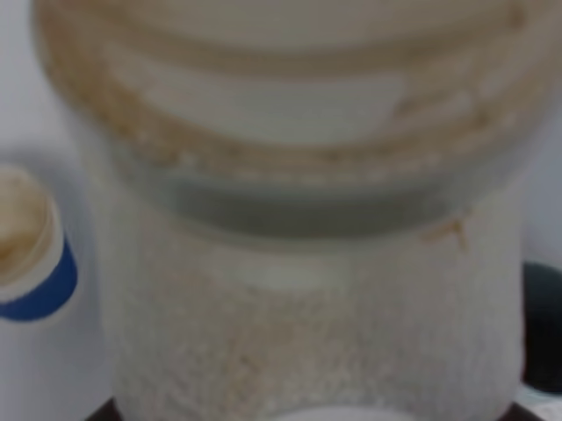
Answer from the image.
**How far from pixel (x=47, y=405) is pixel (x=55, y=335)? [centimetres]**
roughly 4 centimetres

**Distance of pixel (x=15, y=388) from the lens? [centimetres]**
roughly 32 centimetres

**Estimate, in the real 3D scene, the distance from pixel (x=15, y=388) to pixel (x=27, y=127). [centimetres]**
roughly 20 centimetres

